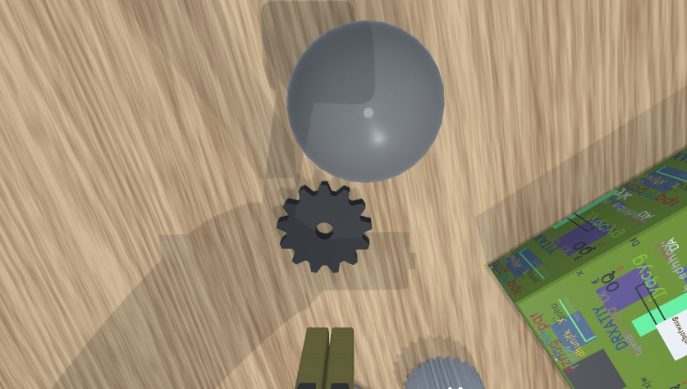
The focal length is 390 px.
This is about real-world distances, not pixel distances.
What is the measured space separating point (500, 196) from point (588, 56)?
0.07 metres

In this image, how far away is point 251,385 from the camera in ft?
0.71

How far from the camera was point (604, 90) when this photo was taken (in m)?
0.17

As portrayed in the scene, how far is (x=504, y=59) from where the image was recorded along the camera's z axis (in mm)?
163

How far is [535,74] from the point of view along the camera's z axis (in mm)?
165

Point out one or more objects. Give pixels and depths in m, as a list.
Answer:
- gear [332,214]: 0.178 m
- ball [365,101]: 0.114 m

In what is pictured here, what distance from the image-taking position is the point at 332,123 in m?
0.12

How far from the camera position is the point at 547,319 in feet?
0.53

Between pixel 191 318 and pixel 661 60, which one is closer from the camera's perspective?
pixel 661 60

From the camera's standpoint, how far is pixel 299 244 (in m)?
0.18

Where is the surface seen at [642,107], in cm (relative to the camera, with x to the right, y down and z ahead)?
(13.0, -3.8, 16.8)

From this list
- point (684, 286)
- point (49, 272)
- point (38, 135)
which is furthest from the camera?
point (49, 272)

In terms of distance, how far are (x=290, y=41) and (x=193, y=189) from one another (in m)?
0.08

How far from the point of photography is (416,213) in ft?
0.60

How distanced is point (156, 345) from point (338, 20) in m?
0.19

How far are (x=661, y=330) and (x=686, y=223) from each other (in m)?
0.05

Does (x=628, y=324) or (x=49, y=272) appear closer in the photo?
(x=628, y=324)

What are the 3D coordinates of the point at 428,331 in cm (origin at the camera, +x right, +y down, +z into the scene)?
(4.5, 7.2, 20.4)
